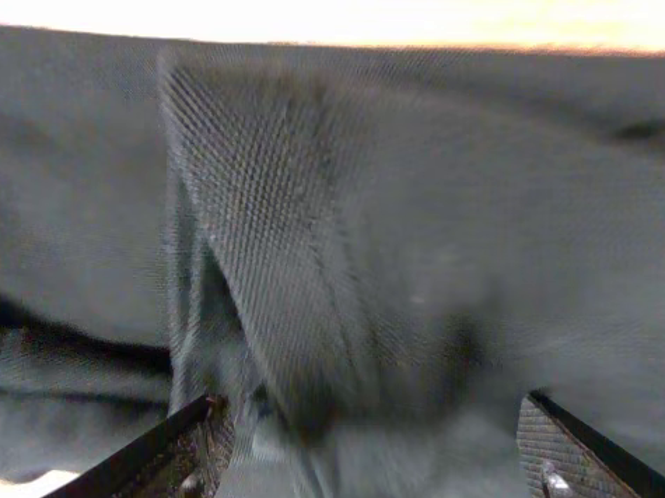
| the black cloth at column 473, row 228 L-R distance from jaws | 2.6cm right. |
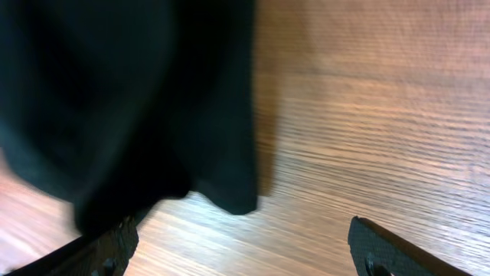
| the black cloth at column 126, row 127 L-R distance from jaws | 9.0cm left. |
